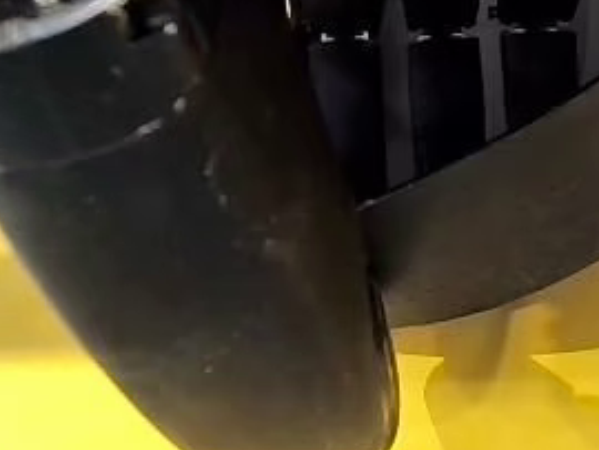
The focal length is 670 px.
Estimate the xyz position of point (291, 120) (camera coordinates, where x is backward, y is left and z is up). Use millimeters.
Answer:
(-66, 1, 11)

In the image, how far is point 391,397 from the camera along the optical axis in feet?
0.29

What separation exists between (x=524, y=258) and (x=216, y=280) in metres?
0.06

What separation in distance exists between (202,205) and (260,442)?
3.3 centimetres

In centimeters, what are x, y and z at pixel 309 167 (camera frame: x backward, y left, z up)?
(-7.0, -0.1, 0.6)

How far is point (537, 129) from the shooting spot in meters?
0.09

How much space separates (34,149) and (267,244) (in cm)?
2.3

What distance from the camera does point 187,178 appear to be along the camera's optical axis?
2.45 inches

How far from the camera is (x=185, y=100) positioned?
5.8 cm

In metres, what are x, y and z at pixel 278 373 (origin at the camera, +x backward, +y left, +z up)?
(-0.076, 0.002, -0.016)

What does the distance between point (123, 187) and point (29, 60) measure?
0.01 meters

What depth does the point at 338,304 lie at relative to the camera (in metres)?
0.08

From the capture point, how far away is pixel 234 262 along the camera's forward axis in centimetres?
6.8

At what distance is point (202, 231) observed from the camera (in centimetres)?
6.6

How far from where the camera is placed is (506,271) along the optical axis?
11.2 cm

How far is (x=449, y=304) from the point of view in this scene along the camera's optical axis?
11.7cm
